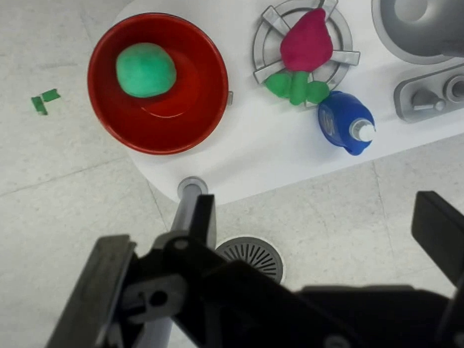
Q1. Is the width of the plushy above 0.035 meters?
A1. Yes.

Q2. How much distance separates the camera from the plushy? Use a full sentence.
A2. In camera coordinates, the plushy has a depth of 0.400 meters.

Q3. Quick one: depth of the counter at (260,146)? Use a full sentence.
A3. The estimated depth of the counter from the camera is 0.507 meters.

